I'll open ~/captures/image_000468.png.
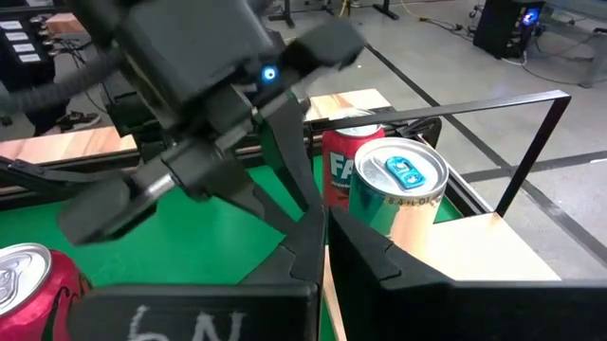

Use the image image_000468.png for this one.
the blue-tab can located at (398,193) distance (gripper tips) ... 0.063 meters.
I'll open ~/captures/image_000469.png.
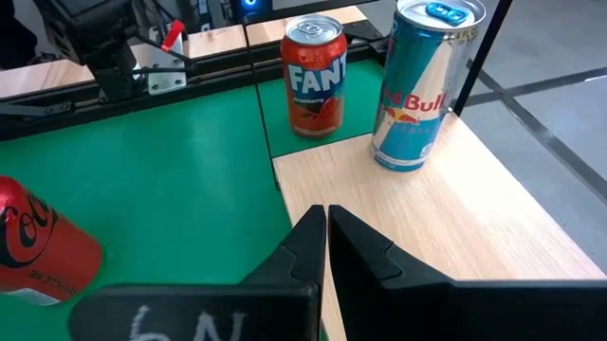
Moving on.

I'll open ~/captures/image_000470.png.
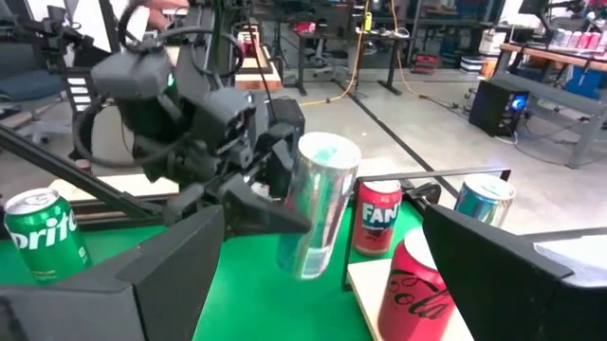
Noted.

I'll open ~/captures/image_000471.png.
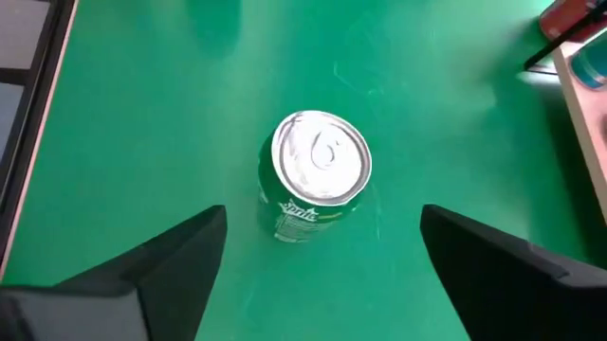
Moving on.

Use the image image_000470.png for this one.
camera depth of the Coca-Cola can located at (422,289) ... 0.261 meters.
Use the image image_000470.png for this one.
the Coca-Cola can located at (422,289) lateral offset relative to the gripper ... Right: 0.092 meters.
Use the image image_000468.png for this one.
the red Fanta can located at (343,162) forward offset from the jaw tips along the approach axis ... 0.203 meters.
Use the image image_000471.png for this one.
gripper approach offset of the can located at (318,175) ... 0.050 meters.
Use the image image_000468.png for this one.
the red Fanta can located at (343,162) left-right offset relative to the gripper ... Right: 0.032 meters.
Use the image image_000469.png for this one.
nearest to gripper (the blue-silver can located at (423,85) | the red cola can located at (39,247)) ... The blue-silver can.
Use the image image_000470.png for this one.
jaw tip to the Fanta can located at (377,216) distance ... 0.355 meters.
